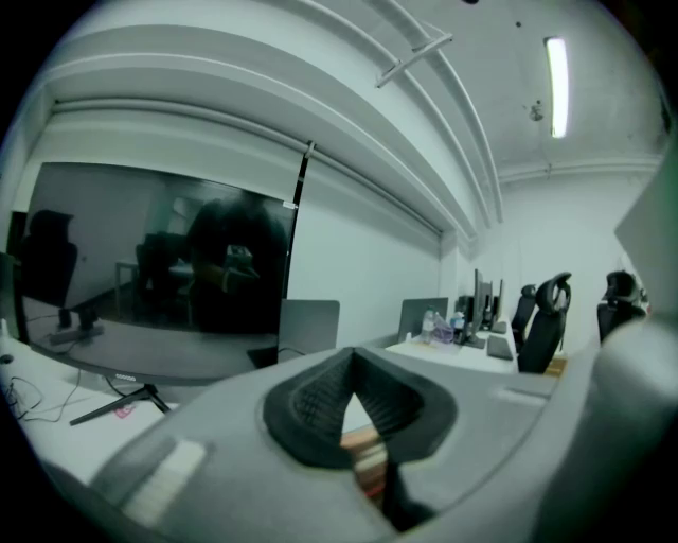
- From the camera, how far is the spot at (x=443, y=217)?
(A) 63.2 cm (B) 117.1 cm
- B
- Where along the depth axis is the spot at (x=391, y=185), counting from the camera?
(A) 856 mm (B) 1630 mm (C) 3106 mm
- A
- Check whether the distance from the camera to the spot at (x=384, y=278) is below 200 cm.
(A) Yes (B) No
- A
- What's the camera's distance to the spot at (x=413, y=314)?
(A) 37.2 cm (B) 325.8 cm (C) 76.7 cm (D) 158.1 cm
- C
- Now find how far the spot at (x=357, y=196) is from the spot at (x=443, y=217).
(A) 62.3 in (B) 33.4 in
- B
